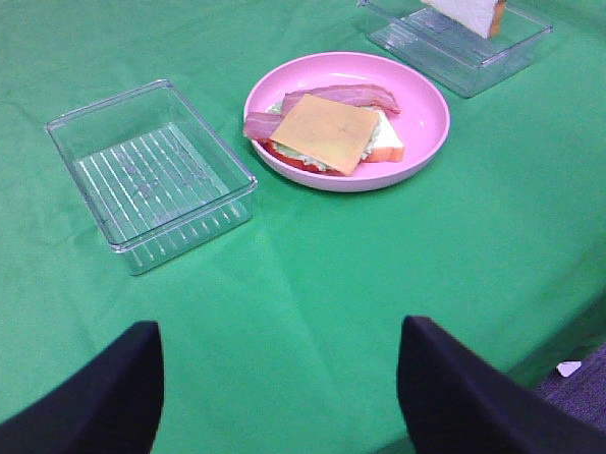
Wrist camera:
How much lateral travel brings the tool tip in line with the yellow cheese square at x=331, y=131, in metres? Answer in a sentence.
The off-center distance of the yellow cheese square at x=331, y=131 from the gripper centerline is 0.058 metres to the right.

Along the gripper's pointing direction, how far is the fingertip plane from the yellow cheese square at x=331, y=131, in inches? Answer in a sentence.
Moving straight along its axis, the tool tip reaches the level of the yellow cheese square at x=331, y=131 after 15.5 inches.

